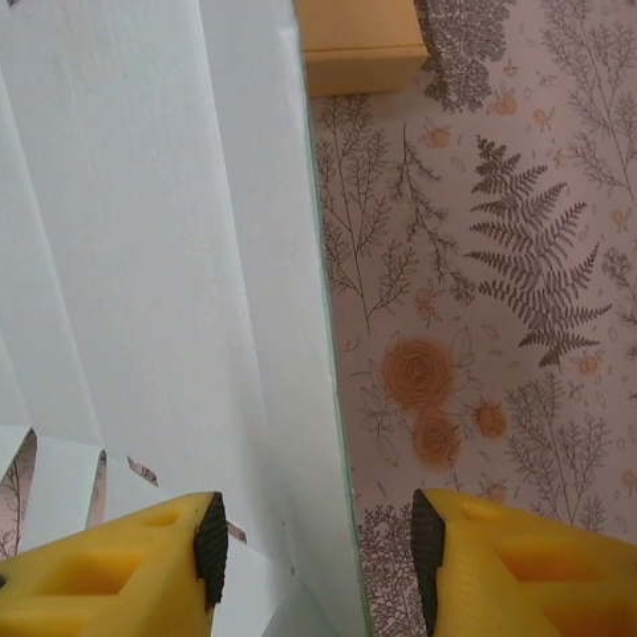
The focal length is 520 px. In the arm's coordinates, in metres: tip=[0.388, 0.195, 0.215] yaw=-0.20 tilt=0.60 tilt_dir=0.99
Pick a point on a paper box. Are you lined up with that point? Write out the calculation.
Paper box: at (105, 272)
Where the gripper would land if it went straight down: (320, 515)
Offset right in the picture ≈ -0.047 m
Offset up in the picture ≈ 0.056 m
Picture right, in the arm's axes = (cos(yaw), sin(yaw)) = (cos(-0.20), sin(-0.20)) = (0.980, -0.199)
Picture up, in the arm's axes = (-sin(yaw), cos(yaw)) = (0.199, 0.980)
Move = offset right × picture right + offset up × picture up = -0.047 × (0.980, -0.199) + 0.056 × (0.199, 0.980) = (-0.035, 0.064) m
Goal = tip + move = (0.388, 0.195) + (-0.035, 0.064) = (0.353, 0.259) m
Length of the move = √((-0.035)² + 0.064²) = 0.073 m
Lined up (within 0.02 m)? 0.073 ≥ 0.02, so no
